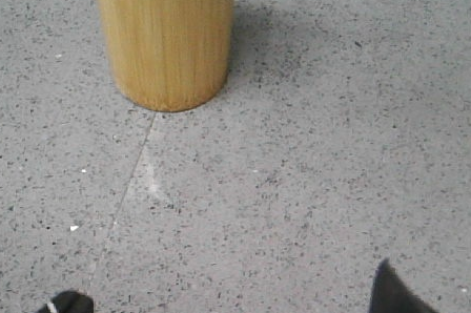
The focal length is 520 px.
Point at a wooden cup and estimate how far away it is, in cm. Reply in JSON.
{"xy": [163, 21], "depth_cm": 27.5}
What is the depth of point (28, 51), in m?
0.36
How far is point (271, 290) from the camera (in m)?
0.28
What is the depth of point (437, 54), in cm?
37.6
